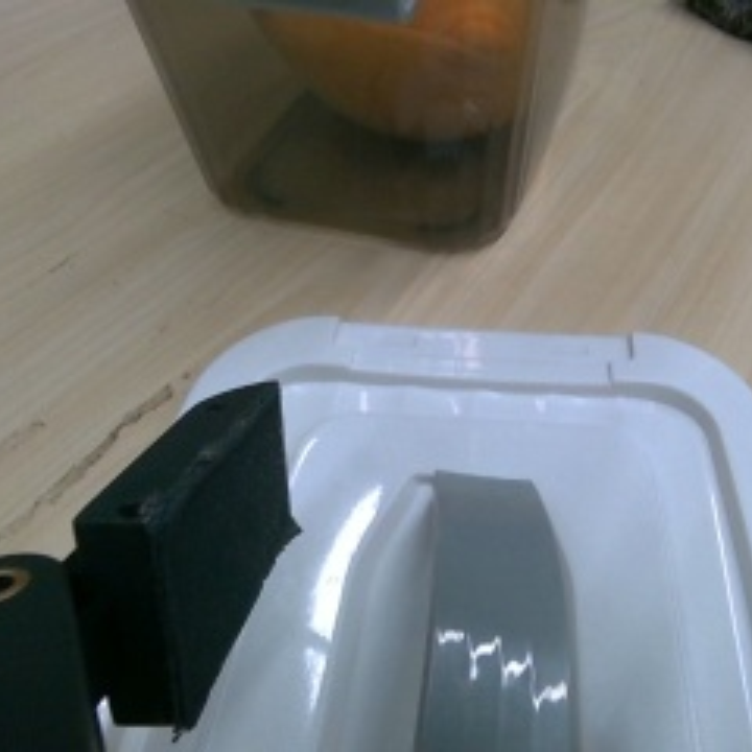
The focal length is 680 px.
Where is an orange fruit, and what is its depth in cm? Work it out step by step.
Pixel: (418, 76)
Edge pixels: (296, 70), (521, 70)
Span in pixels = 521 - 296 = 225 px
Physical span ≈ 6.9 cm
Depth = focal length * physical span / span in pixels = 680 * 6.9 / 225 = 20.9 cm
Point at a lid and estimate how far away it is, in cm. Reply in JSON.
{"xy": [615, 418], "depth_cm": 19.3}
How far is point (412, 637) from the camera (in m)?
0.157
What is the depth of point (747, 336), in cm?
23.1
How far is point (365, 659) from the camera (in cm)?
15.5
